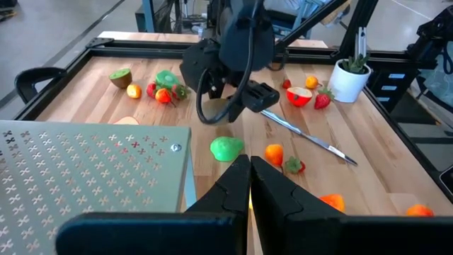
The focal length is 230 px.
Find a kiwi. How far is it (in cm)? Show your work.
Location: (120, 78)
Edge pixels: (113, 84), (131, 73)
Size in the image = sqrt((131 - 113)**2 + (84 - 73)**2) = 21 px
Actual size ~ 4.5 cm
Distance = focal length * actual size / size in the image = 230 * 4.5 / 21 = 49.3 cm
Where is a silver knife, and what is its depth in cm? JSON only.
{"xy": [271, 115], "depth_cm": 47.8}
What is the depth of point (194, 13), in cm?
281.7
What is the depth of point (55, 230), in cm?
15.0
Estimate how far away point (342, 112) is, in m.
0.507
